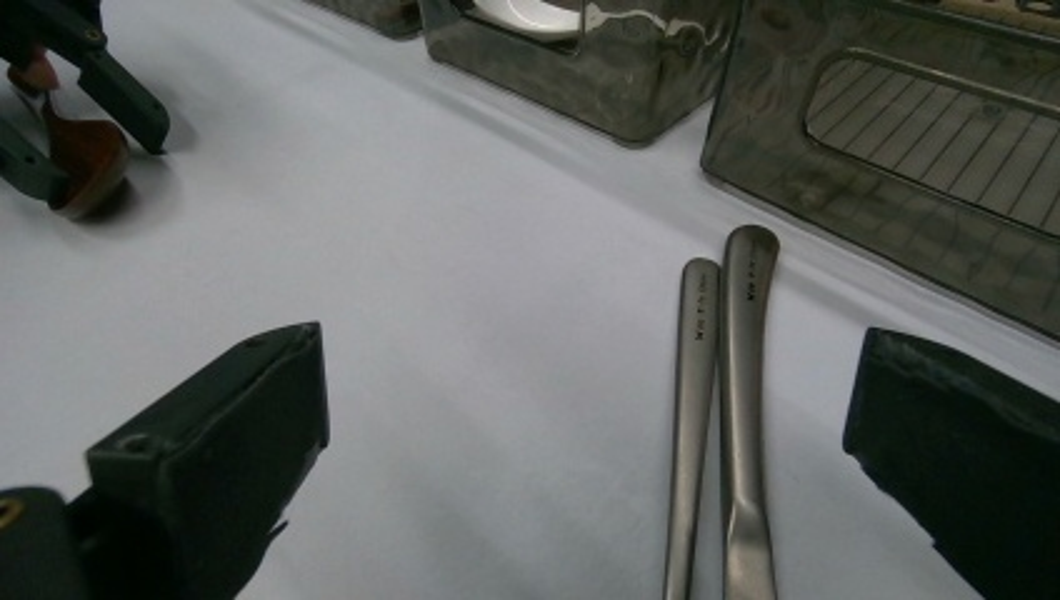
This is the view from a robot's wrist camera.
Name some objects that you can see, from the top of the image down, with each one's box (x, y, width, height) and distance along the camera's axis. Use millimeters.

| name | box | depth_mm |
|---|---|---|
| transparent gray plastic bin | [702, 0, 358, 340] | 233 |
| transparent gray plastic bin | [420, 0, 318, 145] | 215 |
| silver metal utensil handle | [720, 225, 60, 375] | 184 |
| silver metal utensil handle | [662, 258, 58, 342] | 181 |

